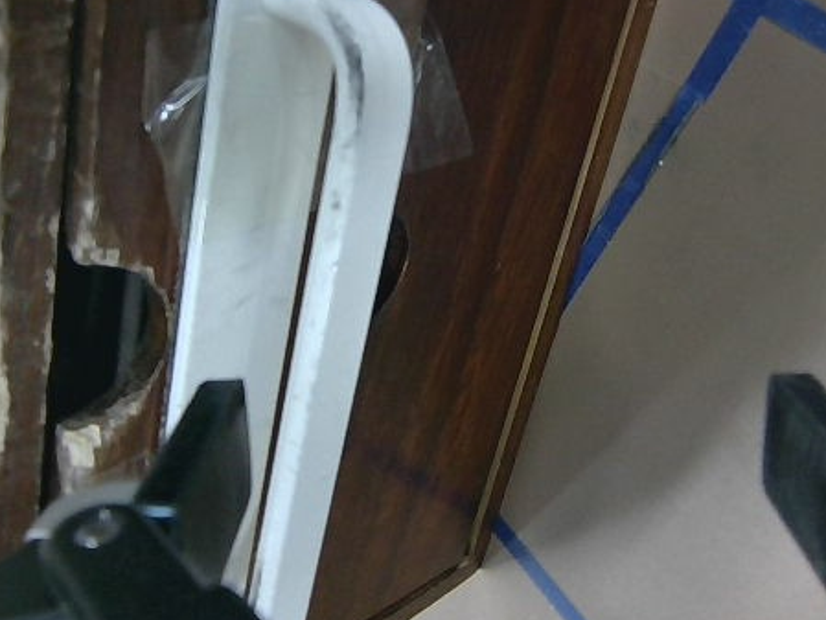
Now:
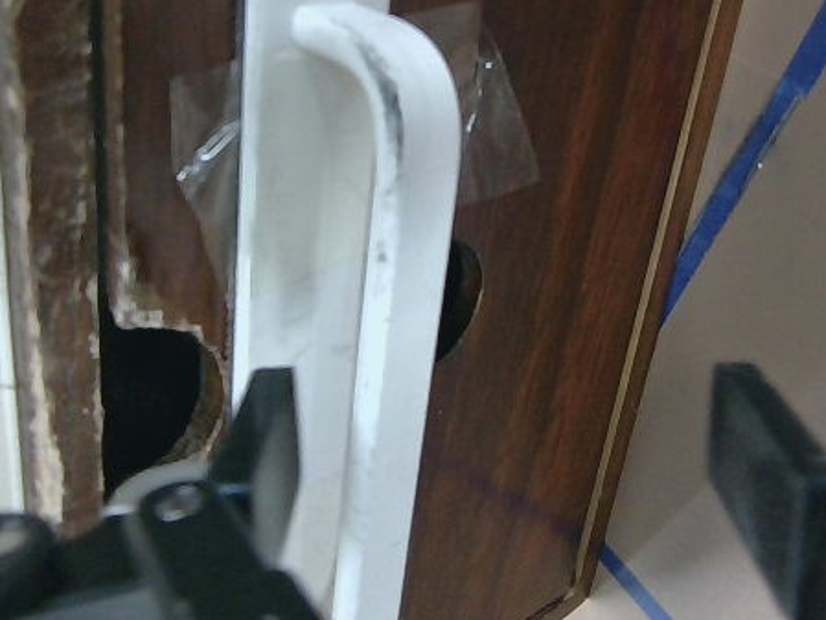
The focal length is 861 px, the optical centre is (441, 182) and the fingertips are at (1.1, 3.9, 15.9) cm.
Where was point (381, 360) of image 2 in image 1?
[328, 299]
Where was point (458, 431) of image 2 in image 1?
[377, 390]
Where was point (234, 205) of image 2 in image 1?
[195, 154]
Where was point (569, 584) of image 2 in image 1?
[463, 554]
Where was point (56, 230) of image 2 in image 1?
[26, 165]
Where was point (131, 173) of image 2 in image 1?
[103, 116]
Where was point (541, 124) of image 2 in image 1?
[471, 108]
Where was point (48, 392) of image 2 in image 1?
[3, 322]
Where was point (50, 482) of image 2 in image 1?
out of view
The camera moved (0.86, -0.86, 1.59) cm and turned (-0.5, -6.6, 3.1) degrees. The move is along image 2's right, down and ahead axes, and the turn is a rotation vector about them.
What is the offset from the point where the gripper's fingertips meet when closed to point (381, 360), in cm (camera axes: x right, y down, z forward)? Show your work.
In image 1: (328, 299)
Lens distortion: small
Without the rotation = (328, 299) rotated by (0.5, 6.6, -3.1) degrees = (434, 294)
Shift in y = 294 - 360 = -66 px
Pixels from centre = 294 - 182 = 112 px
Depth = (focal length · move down - pixels from centre · move ahead) / shift = (861 · (-0.86) - 112 · 1.59) / (-66) = (-740.46 - 178.08) / (-66) = -918.54 / (-66) = 13.9 cm
Right of the camera = (x - centre x) · depth / focal length = (381 - 441) · 13.9 / 861 = -1.0 cm
Down from the camera = (y - centre y) · depth / focal length = (360 - 182) · 13.9 / 861 = 2.9 cm
Offset = (right, down, depth) - fingertips = (-1.0, 2.9, 13.9) - (1.1, 3.9, 15.9) = (-2.1, -1.0, -2.0) cm
Between the fingers? maybe
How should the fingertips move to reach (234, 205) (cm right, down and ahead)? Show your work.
In image 1: (195, 154)
Lens distortion: small
Without the rotation = (195, 154) rotated by (0.5, 6.6, -3.1) degrees = (298, 158)
Shift in x = 298 - 234 = 64 px
Pixels from centre = 298 - 441 = -143 px
Depth = (focal length · move right - pixels from centre · move ahead) / shift = (861 · 0.86 - (-143) · 1.59) / 64 = (740.46 - (-227.37)) / 64 = 967.83 / 64 = 15.1 cm
Right of the camera = (x - centre x) · depth / focal length = (234 - 441) · 15.1 / 861 = -3.6 cm
Down from the camera = (y - centre y) · depth / focal length = (205 - 182) · 15.1 / 861 = 0.4 cm
Offset = (right, down, depth) - fingertips = (-3.6, 0.4, 15.1) - (1.1, 3.9, 15.9) = (-4.7, -3.5, -0.8) cm
Between the fingers? no
